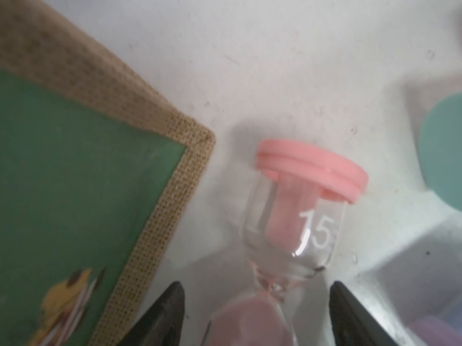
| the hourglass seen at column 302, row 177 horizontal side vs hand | right |
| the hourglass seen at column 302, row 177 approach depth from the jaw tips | 0.8 centimeters |
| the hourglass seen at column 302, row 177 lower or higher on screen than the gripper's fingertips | higher |
